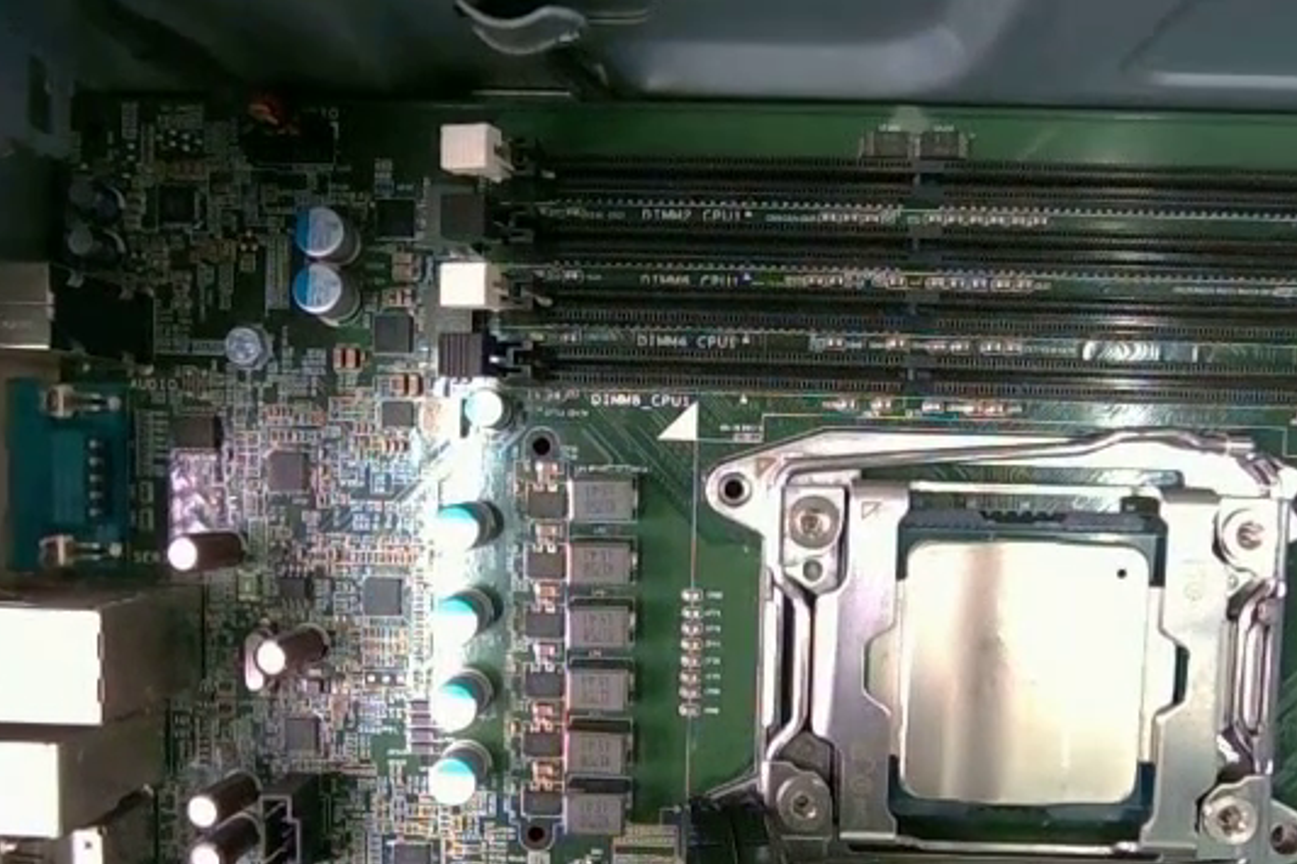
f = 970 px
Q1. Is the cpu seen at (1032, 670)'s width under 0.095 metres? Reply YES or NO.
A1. YES

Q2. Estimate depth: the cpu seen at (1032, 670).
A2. about 15.4 centimetres

